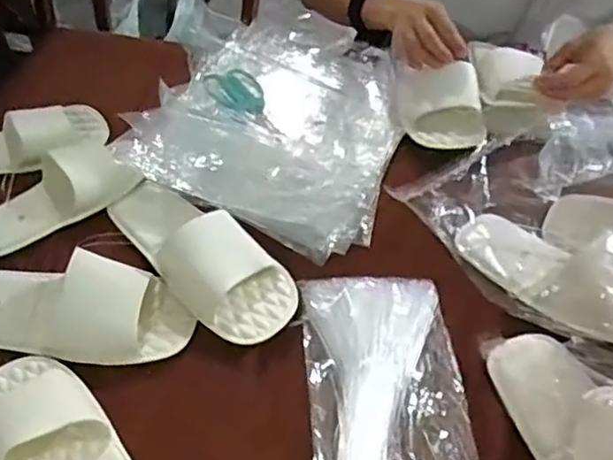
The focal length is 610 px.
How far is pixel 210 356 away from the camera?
24.24 inches

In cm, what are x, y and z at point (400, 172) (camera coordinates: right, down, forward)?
(11.5, -7.1, 81.2)

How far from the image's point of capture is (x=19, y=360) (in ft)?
1.894

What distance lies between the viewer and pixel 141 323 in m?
0.623

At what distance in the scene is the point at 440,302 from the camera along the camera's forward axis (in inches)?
26.53

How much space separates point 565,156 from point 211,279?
0.448 meters

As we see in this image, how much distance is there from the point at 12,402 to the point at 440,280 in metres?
0.459

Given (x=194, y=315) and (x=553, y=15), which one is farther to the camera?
(x=553, y=15)

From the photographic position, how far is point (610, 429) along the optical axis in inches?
21.11

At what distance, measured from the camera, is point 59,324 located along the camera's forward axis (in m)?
0.588

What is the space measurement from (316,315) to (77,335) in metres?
0.246

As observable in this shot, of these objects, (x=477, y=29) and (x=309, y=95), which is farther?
(x=477, y=29)

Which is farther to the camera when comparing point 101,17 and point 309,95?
point 101,17

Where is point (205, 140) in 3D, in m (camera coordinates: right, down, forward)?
(-0.120, -0.106, 0.720)

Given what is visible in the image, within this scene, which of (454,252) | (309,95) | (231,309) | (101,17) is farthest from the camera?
(101,17)

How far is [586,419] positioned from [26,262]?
586 millimetres

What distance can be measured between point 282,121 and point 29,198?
35.2cm

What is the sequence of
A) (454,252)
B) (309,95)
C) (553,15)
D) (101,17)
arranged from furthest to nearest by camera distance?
(101,17) > (553,15) > (309,95) > (454,252)

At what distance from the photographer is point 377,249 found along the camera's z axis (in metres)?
0.726

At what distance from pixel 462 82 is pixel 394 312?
0.361 m

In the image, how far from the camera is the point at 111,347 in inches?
23.20

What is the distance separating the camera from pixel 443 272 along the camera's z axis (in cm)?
69.7

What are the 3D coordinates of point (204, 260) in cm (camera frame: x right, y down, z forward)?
(-10.5, 3.1, 61.8)
